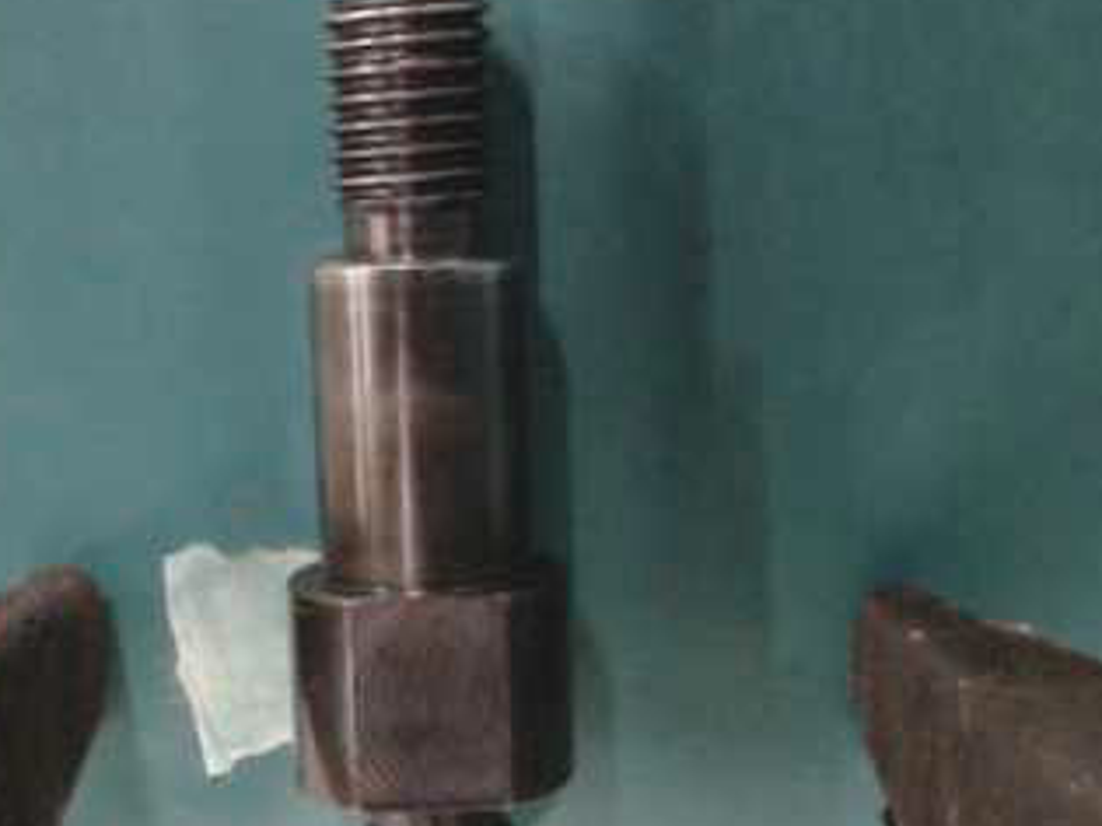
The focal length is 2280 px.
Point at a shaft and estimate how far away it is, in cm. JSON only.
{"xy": [428, 603], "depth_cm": 13.8}
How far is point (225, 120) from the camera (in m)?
0.143
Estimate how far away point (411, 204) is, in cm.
13.7
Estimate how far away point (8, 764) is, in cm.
14.4
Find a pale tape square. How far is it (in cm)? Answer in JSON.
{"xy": [225, 652], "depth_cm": 15.3}
